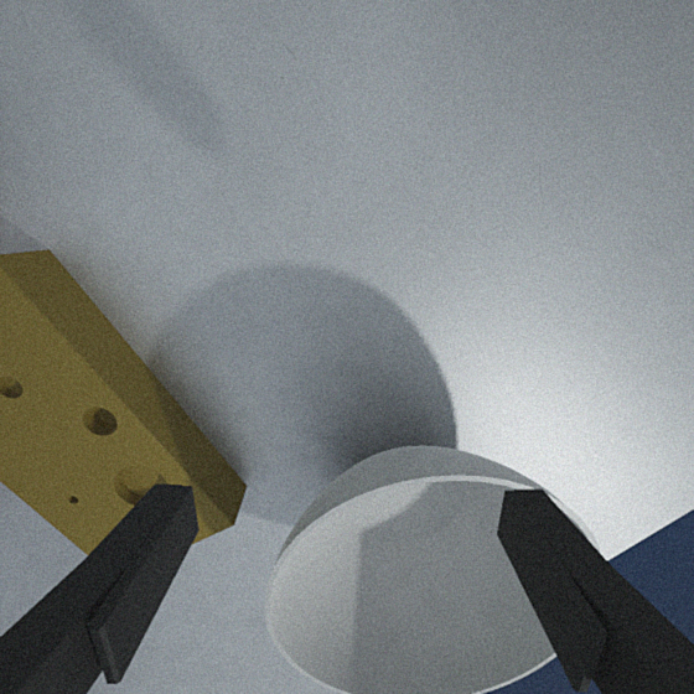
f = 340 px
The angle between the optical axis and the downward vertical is 21°.
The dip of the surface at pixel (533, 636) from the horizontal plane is 74°.
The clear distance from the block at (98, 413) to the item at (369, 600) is 3.4cm.
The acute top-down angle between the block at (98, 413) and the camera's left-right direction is 62°.
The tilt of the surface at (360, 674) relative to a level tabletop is 78°.
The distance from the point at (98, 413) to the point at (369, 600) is 16.8cm.
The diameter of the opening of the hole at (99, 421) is 1.4cm.
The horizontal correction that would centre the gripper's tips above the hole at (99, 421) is 10.5cm.
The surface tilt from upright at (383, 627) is 29°.
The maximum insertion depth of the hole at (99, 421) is 0.8cm.
